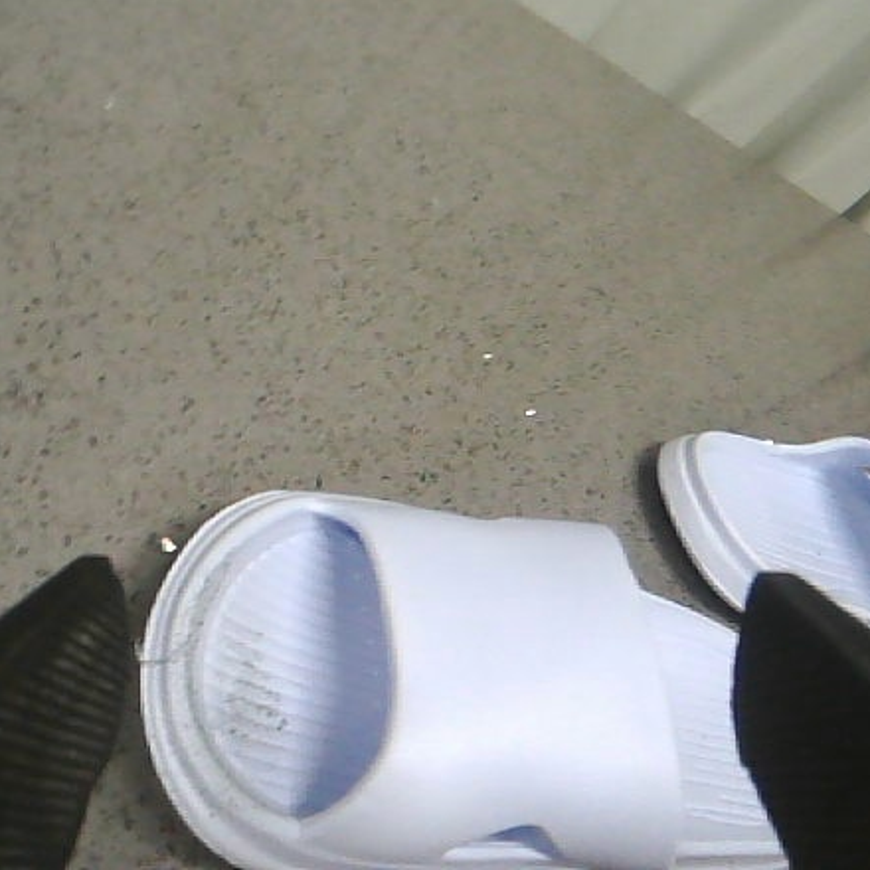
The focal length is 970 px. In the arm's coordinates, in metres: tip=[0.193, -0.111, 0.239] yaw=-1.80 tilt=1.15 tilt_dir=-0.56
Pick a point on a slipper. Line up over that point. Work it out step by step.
Slipper: pixel (386, 683)
Going straight down, the gripper lands at: (33, 849)
Error right in the picture ~ 0.055 m
Error up in the picture ~ 0.034 m
Picture right, in the arm's axes = (cos(yaw), sin(yaw)) = (cos(-1.80), sin(-1.80)) = (-0.227, -0.974)
Picture up, in the arm's axes = (-sin(yaw), cos(yaw)) = (0.974, -0.227)
Move = error right * picture right + error up * picture up = 0.055 * (-0.227, -0.974) + 0.034 * (0.974, -0.227) = (0.021, -0.061) m
New position = tip + move = (0.193, -0.111) + (0.021, -0.061) = (0.214, -0.172) m
Length of the move = sqrt(0.021**2 + (-0.061)**2) = 0.065 m
Lined up to begin with (within 0.02 m)? 0.065 >= 0.02, so no
